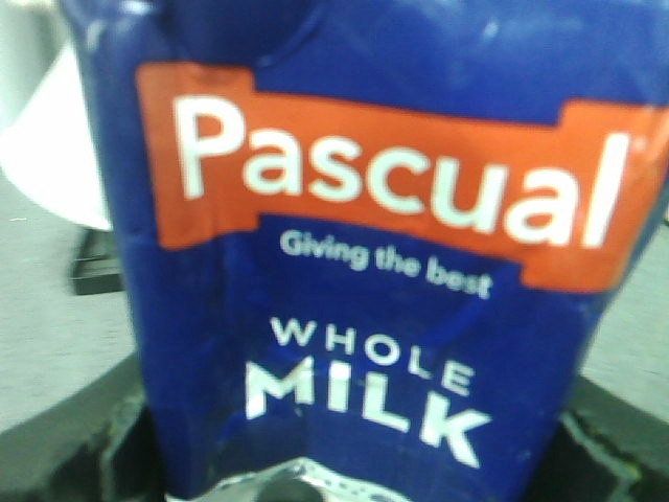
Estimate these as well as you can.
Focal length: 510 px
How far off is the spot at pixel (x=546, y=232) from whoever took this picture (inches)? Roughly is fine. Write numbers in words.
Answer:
two inches
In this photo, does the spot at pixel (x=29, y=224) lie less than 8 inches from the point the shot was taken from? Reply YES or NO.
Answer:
NO
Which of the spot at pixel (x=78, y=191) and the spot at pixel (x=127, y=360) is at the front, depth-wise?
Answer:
the spot at pixel (x=127, y=360)
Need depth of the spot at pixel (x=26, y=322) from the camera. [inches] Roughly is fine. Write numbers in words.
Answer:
thirteen inches
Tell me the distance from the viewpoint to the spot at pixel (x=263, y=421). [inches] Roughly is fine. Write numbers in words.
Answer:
three inches
